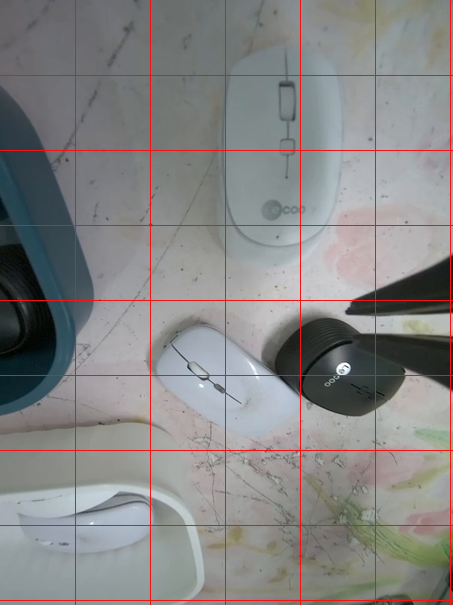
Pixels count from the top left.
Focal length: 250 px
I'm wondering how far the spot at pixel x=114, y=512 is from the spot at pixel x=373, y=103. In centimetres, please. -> Just about 33.9 centimeters.
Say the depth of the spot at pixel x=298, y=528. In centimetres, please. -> Depth: 26.5 centimeters.
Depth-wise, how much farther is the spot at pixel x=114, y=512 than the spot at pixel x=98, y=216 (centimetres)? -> Looks like 5.0 centimeters.
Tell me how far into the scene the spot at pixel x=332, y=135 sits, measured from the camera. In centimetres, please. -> Roughly 12.9 centimeters from the viewpoint.
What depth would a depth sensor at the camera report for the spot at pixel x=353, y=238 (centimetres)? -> The spot at pixel x=353, y=238 sits about 17.1 centimeters away.
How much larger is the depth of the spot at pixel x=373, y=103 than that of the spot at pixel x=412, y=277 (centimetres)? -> By about 8.2 centimeters.
